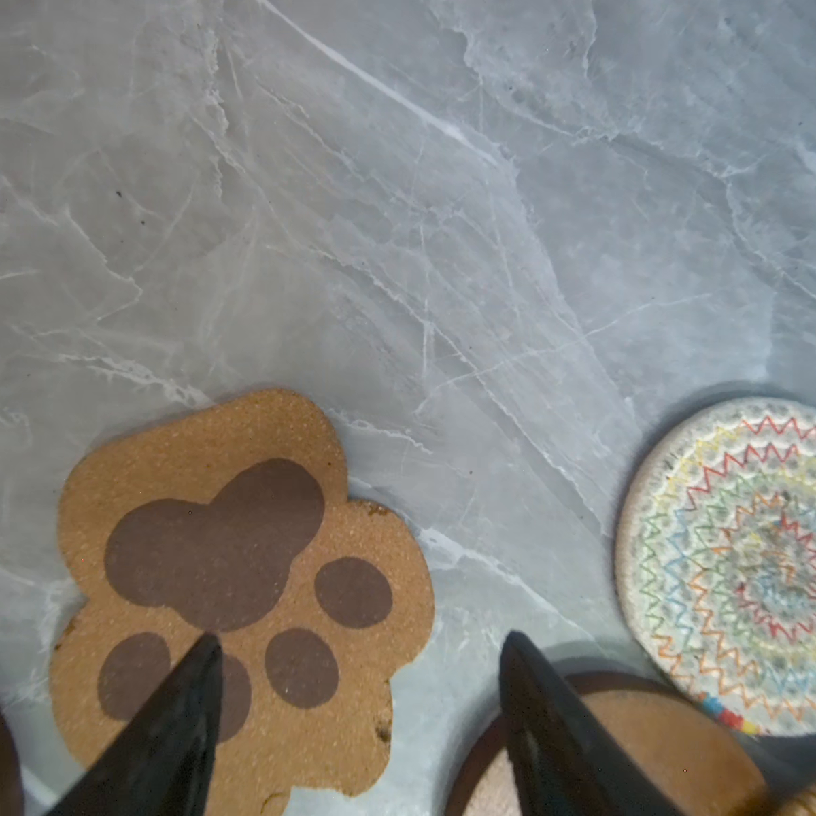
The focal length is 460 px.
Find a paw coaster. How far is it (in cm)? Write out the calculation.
Location: (235, 566)
Opposite edges: (85, 593), (433, 613)
Size in the image = √((433 − 85)² + (613 − 593)²) = 349 px
True size ≈ 10.7 cm
Distance from the camera = focal length × true size / size in the image = 460 × 10.7 / 349 = 14.1 cm
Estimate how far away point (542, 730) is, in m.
0.074
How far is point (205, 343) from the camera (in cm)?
15.3
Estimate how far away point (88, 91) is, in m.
0.156
